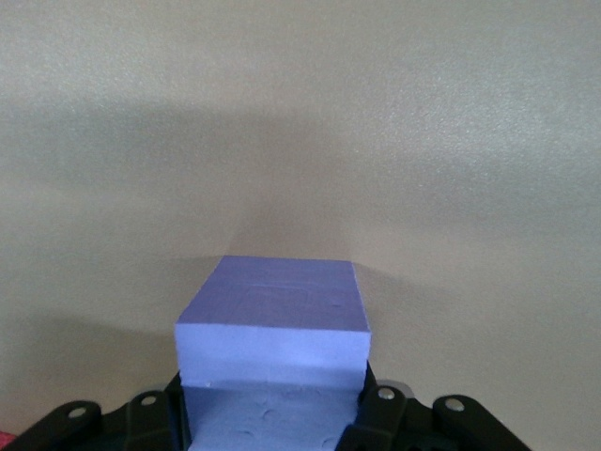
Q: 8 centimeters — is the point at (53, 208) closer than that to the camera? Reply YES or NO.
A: NO.
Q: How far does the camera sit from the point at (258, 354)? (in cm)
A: 11.4
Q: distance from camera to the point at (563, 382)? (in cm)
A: 17.8
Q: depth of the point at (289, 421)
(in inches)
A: 4.7
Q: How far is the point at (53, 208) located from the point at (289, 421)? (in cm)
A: 13.9
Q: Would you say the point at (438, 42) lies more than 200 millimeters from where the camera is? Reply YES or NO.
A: NO.
